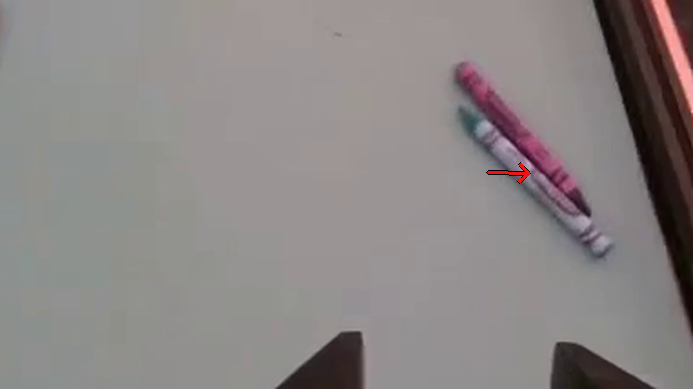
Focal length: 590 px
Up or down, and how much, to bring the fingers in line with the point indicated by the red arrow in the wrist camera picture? 4 mm up relative to the gripper axis.
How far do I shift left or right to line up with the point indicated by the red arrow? Probably 42 mm to the right.
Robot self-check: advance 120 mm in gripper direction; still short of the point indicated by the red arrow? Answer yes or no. yes
